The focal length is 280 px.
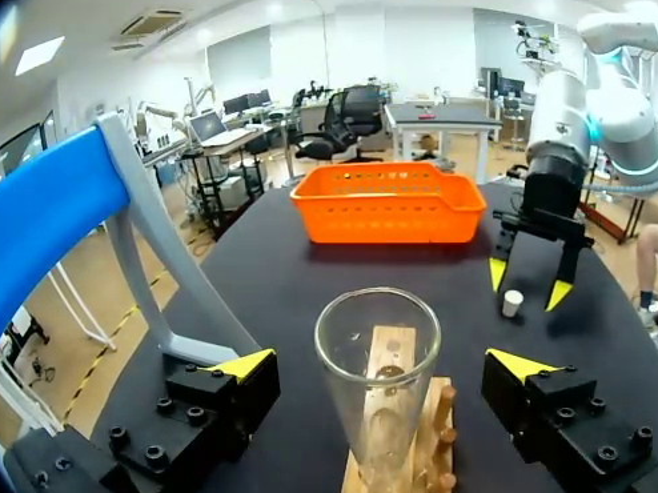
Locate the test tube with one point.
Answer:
[377,416]

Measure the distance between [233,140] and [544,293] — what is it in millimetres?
1997

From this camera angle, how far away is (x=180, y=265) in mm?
199

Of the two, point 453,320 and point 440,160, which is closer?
point 453,320

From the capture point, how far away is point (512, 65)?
11.596ft

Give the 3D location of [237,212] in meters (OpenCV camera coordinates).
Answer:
(-0.827, -0.301, 2.443)

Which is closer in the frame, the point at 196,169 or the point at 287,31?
the point at 196,169

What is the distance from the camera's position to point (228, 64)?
4.808 m

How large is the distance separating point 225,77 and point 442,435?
653.3cm

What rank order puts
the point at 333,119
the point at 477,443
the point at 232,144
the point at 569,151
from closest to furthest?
the point at 477,443
the point at 569,151
the point at 232,144
the point at 333,119

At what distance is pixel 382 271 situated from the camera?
1.254 feet

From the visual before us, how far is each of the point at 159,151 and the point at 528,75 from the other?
5946 mm

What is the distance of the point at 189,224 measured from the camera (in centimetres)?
263.7

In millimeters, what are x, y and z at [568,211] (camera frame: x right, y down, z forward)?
(258, -41, 226)

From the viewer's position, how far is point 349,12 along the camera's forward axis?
3687mm

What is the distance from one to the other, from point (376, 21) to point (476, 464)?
5408 mm

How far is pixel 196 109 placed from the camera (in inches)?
101.16

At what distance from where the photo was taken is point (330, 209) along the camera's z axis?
413 mm
